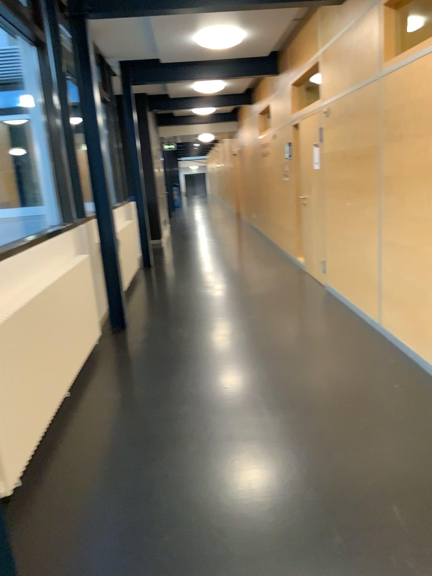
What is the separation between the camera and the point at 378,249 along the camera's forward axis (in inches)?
153

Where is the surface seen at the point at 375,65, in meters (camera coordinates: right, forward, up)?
(1.24, 3.70, 1.67)

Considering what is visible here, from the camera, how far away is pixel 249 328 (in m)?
4.40

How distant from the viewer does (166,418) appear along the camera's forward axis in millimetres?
2912

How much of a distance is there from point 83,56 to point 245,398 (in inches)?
131

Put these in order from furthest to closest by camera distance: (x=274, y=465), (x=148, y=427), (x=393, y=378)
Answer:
(x=393, y=378), (x=148, y=427), (x=274, y=465)

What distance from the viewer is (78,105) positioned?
441 centimetres

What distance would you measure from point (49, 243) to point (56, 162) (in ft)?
3.59

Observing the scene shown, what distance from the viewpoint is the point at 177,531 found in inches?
78.3

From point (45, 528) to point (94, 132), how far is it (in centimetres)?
347

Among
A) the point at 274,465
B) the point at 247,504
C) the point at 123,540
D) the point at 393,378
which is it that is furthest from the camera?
the point at 393,378

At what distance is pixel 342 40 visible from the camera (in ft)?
14.3

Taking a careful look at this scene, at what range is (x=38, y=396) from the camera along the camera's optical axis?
2.65 meters

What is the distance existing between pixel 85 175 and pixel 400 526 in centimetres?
387

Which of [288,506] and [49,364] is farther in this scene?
[49,364]

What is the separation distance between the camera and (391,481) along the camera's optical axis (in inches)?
86.0

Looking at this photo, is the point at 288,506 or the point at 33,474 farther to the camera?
the point at 33,474

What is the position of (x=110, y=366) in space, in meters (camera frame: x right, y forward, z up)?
(-0.83, 3.81, -0.68)

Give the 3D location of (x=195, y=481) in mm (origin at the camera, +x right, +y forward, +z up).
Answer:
(-93, 2301, -962)

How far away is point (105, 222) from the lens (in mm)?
4660

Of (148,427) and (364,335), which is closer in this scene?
(148,427)

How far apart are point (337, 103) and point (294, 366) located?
2.62 metres

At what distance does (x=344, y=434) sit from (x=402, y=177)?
1.80m
